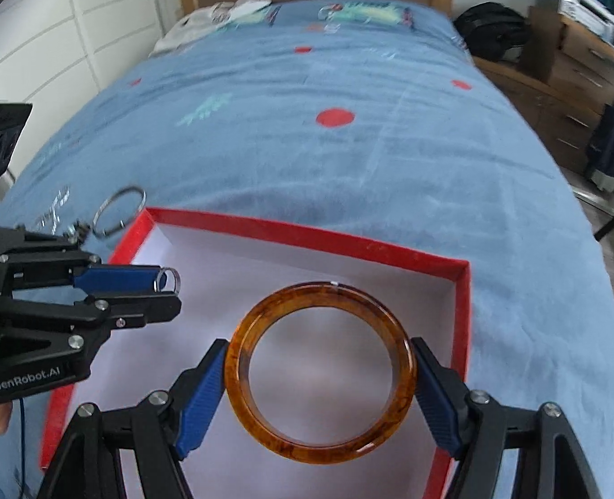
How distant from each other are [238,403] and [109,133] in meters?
0.528

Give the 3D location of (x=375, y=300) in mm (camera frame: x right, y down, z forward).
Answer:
(29, 21, 111)

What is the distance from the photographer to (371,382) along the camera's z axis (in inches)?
4.97

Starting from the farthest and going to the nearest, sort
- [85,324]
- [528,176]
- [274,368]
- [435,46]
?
[435,46] > [528,176] > [274,368] > [85,324]

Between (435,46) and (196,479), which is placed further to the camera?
(435,46)

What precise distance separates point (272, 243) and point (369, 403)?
0.340ft

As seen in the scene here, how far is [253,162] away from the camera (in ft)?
0.821

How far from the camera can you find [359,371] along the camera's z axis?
131 millimetres

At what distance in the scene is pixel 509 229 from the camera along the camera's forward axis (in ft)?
0.571

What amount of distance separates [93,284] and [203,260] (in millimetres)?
81

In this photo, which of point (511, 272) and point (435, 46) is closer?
point (511, 272)

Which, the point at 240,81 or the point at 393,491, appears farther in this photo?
the point at 240,81

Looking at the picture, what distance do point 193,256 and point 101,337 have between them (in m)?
0.104

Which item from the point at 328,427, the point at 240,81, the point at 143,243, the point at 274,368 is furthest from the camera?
the point at 240,81

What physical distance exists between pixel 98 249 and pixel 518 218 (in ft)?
1.223

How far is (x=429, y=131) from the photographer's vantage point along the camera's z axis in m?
0.264

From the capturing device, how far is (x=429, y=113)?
296 mm

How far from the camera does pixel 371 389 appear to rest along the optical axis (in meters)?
0.124

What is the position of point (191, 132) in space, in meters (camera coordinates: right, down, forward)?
(-0.149, -0.152, 0.312)

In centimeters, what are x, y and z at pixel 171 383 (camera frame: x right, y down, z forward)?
(-8.2, 7.7, 13.5)

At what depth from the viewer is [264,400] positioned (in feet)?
0.412

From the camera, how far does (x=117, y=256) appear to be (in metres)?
0.153

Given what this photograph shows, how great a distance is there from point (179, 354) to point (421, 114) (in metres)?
0.352
